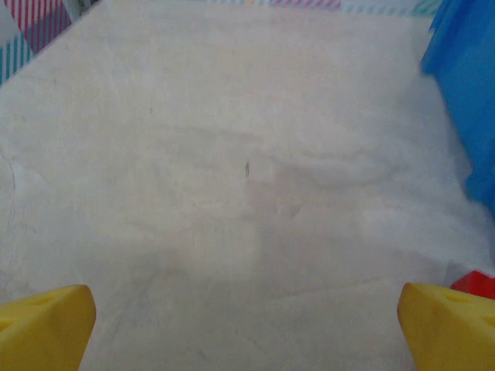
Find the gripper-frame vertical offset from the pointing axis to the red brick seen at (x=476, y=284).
0.024m down

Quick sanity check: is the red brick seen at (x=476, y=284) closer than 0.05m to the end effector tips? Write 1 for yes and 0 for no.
0

